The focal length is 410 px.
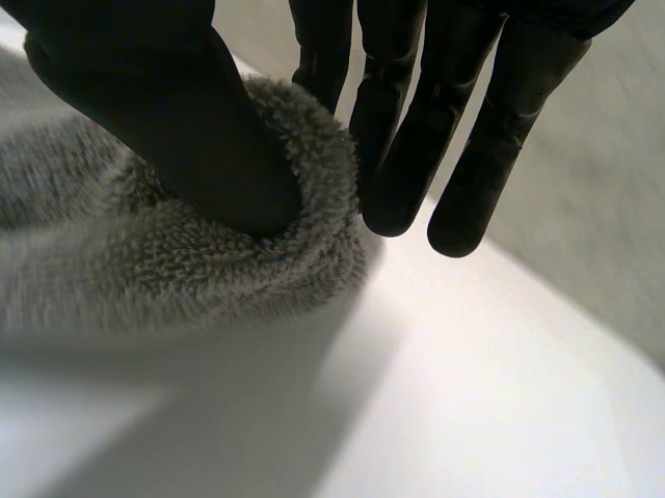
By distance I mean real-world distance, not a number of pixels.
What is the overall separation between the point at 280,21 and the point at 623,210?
0.60 metres

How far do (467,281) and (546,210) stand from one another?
18.2 centimetres

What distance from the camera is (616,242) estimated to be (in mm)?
564

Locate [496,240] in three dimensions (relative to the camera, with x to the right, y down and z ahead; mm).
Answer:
(257, -8, 629)

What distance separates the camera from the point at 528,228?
0.61m

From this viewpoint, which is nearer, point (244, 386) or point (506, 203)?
point (244, 386)

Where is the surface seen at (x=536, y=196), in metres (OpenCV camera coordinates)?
(0.301, -0.071, 0.591)

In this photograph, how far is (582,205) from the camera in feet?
1.87

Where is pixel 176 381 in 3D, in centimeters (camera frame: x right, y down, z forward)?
(-10.3, 9.2, 27.6)

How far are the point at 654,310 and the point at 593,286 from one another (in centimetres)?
7.9

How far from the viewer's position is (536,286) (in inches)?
23.13

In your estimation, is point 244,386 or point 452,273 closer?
point 244,386

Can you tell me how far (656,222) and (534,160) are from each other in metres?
0.17

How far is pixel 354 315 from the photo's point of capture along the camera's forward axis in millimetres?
398

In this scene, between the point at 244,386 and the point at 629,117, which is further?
the point at 629,117

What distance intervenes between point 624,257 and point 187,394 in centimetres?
59.0

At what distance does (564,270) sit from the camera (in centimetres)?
59.9

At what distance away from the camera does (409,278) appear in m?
0.47

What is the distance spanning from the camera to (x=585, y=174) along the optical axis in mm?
558

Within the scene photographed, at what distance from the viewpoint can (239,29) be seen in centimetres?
72.8

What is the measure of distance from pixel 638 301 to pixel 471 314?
0.939 ft
